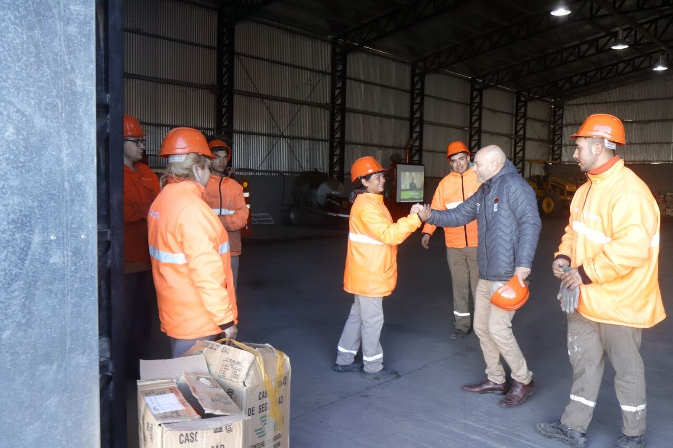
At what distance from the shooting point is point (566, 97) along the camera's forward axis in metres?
29.6

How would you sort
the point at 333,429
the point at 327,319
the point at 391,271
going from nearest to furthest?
the point at 333,429 < the point at 391,271 < the point at 327,319

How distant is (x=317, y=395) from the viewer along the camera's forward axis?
422cm

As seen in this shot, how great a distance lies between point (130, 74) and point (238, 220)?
33.6 ft

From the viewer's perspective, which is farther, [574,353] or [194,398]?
[574,353]

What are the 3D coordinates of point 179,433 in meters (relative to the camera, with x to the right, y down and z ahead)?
(-0.57, 0.76, 2.03)

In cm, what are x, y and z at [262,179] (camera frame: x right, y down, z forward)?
(-230, -136, 1720)

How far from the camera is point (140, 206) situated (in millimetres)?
4156

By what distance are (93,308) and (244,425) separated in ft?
2.65

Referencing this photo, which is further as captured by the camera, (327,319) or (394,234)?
(327,319)

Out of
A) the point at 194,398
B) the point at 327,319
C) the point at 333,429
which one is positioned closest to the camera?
the point at 194,398

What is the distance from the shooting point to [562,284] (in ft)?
11.2

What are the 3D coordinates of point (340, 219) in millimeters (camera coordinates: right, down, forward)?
(139, -130, 17281)

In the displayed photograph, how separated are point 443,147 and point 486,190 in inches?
796

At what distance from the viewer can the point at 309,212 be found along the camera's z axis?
1731cm

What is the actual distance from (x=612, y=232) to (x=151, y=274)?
128 inches

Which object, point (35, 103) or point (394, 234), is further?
point (394, 234)

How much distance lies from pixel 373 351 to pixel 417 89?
18926mm

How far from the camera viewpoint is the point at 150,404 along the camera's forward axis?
2186mm

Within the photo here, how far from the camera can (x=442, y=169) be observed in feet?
79.5

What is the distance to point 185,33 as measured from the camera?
14836 mm

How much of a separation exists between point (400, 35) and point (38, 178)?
1904 centimetres

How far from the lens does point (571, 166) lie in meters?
30.0
